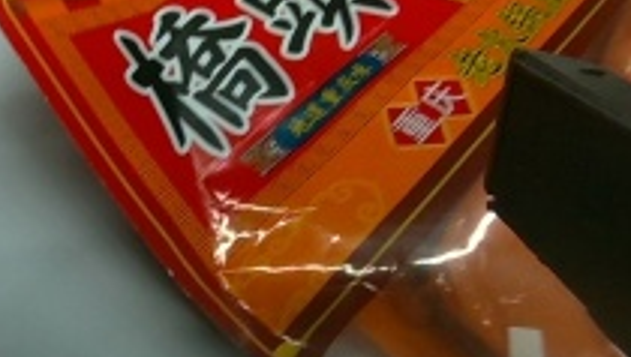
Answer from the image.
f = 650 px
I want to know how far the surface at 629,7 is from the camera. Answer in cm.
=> 16.8 centimetres
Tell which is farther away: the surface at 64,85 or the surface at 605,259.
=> the surface at 64,85
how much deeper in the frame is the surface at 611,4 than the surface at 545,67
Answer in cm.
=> 7.2 centimetres
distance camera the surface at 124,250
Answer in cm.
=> 11.5 centimetres
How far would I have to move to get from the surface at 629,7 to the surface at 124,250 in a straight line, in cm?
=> 13.2 centimetres
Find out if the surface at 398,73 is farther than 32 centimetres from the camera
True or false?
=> false
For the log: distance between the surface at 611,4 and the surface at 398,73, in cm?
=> 6.1 centimetres
